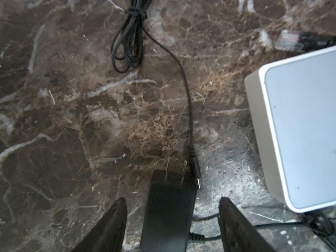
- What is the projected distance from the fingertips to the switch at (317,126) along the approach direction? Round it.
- approximately 3 cm
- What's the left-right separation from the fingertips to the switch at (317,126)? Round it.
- right: 10 cm
